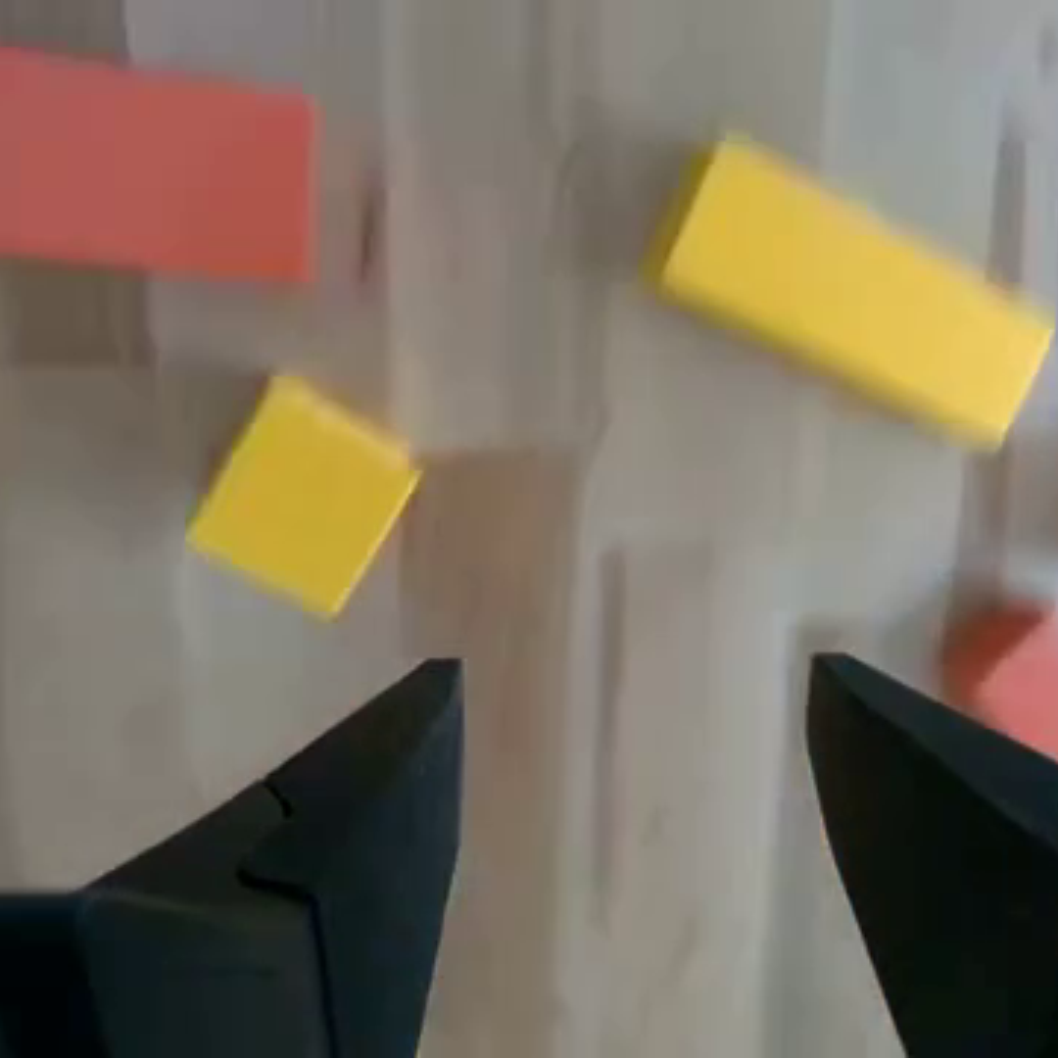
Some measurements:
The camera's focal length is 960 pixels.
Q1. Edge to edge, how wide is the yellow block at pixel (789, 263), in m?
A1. 0.032 m

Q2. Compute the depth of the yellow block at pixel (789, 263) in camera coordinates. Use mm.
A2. 189 mm

